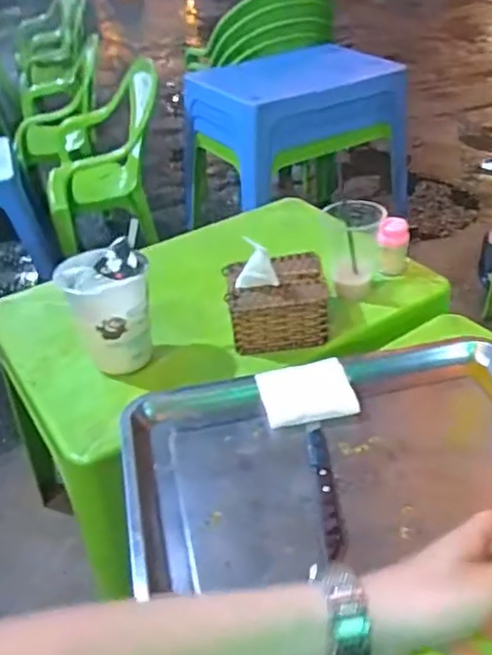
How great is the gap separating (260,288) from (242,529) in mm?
328

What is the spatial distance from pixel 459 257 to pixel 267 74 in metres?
0.867

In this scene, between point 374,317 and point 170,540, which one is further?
point 374,317

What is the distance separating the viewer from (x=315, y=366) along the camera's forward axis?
729 mm

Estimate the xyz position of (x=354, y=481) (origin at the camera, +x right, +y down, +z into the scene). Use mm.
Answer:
(115, 164, 616)

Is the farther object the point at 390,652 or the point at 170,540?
the point at 170,540

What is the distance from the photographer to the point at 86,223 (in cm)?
239.9

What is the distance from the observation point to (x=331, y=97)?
5.733 feet

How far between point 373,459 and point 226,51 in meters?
1.758

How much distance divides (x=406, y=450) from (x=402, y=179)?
1.580 metres

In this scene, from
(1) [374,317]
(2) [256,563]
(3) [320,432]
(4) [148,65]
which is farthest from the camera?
(4) [148,65]

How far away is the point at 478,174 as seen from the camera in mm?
2604

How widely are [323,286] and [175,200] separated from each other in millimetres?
2027

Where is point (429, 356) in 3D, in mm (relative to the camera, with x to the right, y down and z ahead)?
(233, 38, 743)

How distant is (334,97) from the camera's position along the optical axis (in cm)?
175.0

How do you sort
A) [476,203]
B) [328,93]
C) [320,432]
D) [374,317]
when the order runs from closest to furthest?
[320,432]
[374,317]
[328,93]
[476,203]

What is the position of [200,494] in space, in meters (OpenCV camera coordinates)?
(-0.047, 0.173, 0.601)

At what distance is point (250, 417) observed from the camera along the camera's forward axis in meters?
0.681

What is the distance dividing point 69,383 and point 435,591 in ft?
1.818

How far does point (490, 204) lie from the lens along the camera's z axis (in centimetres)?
239.5

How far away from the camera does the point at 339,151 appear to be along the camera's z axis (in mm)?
2504

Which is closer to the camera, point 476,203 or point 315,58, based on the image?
point 315,58

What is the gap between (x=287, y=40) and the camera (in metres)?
2.026
